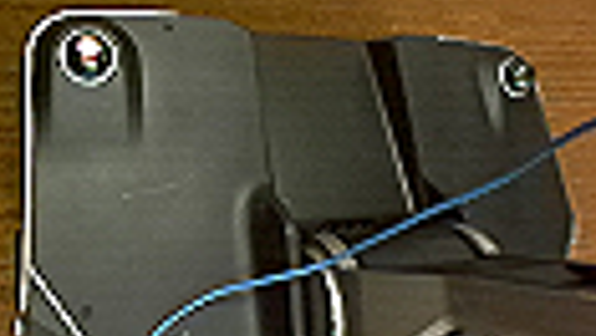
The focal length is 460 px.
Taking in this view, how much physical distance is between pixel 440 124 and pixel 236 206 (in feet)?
0.947

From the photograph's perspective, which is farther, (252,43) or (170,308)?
(252,43)

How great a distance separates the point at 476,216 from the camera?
0.582 meters

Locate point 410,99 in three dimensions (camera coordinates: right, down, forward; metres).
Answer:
(0.135, -0.084, 0.579)

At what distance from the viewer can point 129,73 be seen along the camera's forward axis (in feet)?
1.443

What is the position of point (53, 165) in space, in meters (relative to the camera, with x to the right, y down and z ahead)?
(-0.220, -0.002, 0.396)

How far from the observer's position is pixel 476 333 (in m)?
0.306

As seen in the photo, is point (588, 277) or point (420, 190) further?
point (420, 190)

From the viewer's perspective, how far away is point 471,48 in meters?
0.641

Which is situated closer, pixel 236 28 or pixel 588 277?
pixel 588 277

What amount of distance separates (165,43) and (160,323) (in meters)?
0.273

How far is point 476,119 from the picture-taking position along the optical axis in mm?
618

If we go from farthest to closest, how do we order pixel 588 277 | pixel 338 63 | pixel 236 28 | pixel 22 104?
pixel 338 63 → pixel 236 28 → pixel 22 104 → pixel 588 277

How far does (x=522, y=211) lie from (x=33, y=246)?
0.564 metres

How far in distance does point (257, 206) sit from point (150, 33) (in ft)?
0.682

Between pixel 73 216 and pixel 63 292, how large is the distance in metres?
0.066

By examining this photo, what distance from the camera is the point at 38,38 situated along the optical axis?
40.4 cm

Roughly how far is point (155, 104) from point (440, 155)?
1.123 ft

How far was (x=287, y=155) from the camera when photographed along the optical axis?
1.726ft

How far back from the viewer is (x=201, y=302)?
1.327 ft

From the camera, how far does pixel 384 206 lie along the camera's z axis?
56.1 cm

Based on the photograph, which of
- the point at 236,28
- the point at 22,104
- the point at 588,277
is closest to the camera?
the point at 588,277

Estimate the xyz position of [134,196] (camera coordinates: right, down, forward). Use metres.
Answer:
(-0.152, 0.026, 0.417)
